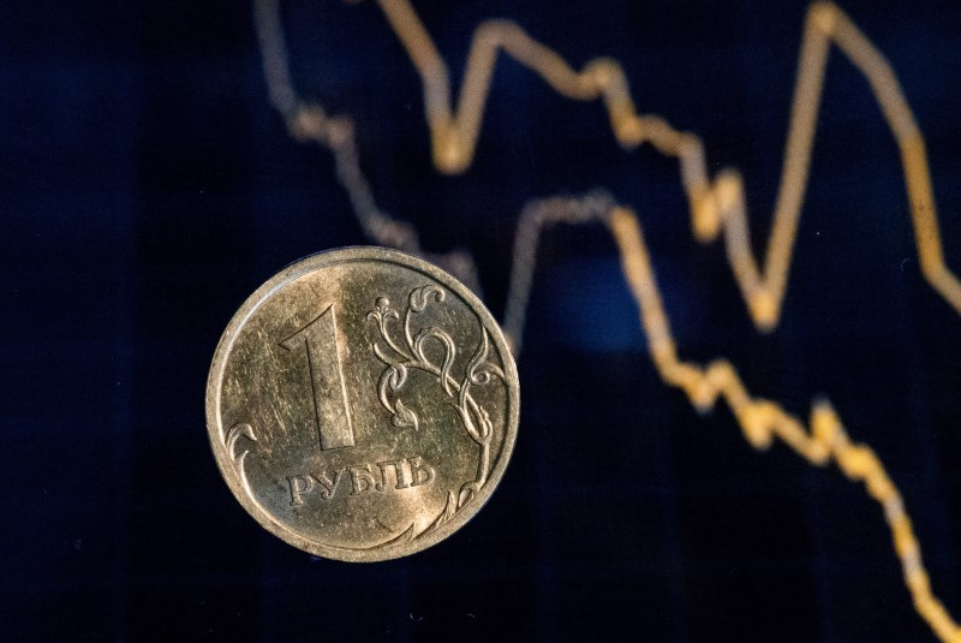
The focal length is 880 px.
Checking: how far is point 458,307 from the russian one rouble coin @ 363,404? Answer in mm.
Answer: 9
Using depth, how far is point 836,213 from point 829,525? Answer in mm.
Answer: 21
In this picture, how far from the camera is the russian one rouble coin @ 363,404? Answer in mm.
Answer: 58
